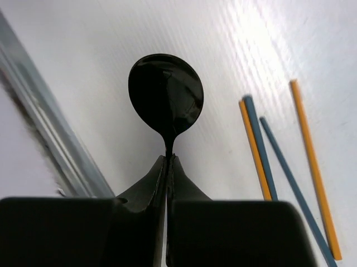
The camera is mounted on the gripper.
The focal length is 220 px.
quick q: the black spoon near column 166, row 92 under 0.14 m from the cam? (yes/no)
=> Yes
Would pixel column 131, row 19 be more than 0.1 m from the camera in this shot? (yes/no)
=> Yes
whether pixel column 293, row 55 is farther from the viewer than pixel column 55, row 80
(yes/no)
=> No
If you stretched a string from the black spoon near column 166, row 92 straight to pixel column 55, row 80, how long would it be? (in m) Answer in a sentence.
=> A straight line from the black spoon near column 166, row 92 to pixel column 55, row 80 would be 0.159 m long.
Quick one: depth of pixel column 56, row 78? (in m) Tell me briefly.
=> Pixel column 56, row 78 sits 0.212 m from the camera.
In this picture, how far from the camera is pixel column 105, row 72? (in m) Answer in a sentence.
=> The estimated depth of pixel column 105, row 72 from the camera is 0.203 m.
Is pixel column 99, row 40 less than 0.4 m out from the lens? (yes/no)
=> Yes
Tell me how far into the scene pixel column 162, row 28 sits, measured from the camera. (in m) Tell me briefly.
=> Pixel column 162, row 28 sits 0.184 m from the camera.
